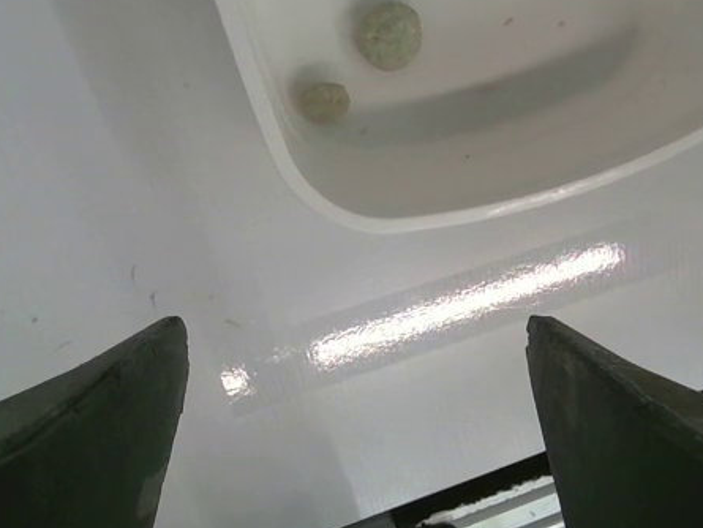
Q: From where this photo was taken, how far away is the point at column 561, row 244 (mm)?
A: 407 mm
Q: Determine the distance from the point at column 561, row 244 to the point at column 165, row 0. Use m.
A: 0.282 m
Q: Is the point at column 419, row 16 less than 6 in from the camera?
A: no
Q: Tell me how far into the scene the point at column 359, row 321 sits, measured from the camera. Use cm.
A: 39.4 cm
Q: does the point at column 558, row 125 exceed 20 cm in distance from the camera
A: yes
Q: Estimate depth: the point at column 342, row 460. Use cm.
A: 42.3 cm
